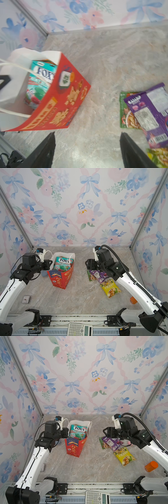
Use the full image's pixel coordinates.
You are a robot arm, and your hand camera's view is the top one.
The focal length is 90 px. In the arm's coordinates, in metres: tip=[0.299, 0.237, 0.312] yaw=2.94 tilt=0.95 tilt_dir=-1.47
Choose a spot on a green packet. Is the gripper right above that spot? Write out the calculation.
Green packet: at (124, 110)
Going straight down, the gripper lands at: (117, 131)
Offset right in the picture ≈ 0.034 m
Offset up in the picture ≈ 0.064 m
Picture right, in the arm's axes = (cos(yaw), sin(yaw)) = (cos(2.94), sin(2.94)) = (-0.980, 0.200)
Picture up, in the arm's axes = (-sin(yaw), cos(yaw)) = (-0.200, -0.980)
Move = offset right · picture right + offset up · picture up = 0.034 · (-0.980, 0.200) + 0.064 · (-0.200, -0.980) = (-0.046, -0.056) m
Goal = tip + move = (0.299, 0.237) + (-0.046, -0.056) = (0.253, 0.181) m
Distance to move = √((-0.046)² + (-0.056)²) = 0.072 m
Lined up (within 0.02 m)? 0.072 ≥ 0.02, so no
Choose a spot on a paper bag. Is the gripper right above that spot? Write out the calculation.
Paper bag: at (62, 101)
Going straight down, the gripper lands at: (117, 131)
Offset right in the picture ≈ -0.117 m
Offset up in the picture ≈ 0.071 m
Picture right, in the arm's axes = (cos(yaw), sin(yaw)) = (cos(2.94), sin(2.94)) = (-0.980, 0.200)
Picture up, in the arm's axes = (-sin(yaw), cos(yaw)) = (-0.200, -0.980)
Move = offset right · picture right + offset up · picture up = -0.117 · (-0.980, 0.200) + 0.071 · (-0.200, -0.980) = (0.100, -0.093) m
Goal = tip + move = (0.299, 0.237) + (0.100, -0.093) = (0.399, 0.144) m
Distance to move = √(0.100² + (-0.093)²) = 0.137 m
Lined up (within 0.02 m)? 0.137 ≥ 0.02, so no
